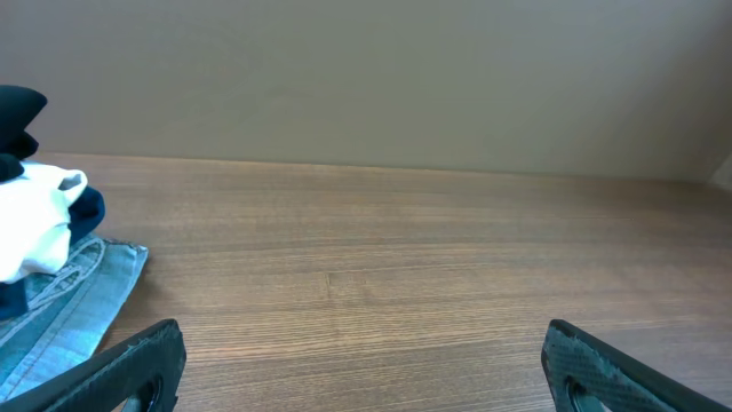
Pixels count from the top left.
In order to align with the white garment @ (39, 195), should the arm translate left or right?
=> Left
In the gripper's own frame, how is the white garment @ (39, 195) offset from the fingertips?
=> 203 millimeters left, 22 millimeters down and 137 millimeters forward
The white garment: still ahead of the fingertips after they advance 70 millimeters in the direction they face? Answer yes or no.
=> Yes
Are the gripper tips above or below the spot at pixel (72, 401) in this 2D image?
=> Above
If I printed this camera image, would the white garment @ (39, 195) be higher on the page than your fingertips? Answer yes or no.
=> Yes
